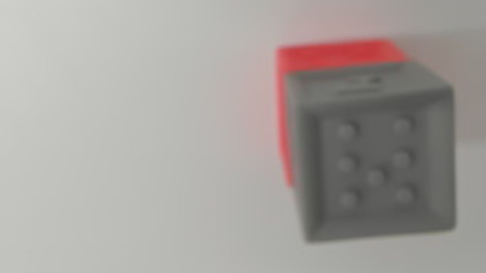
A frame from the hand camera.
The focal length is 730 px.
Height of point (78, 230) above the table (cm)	0.0
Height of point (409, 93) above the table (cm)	10.2
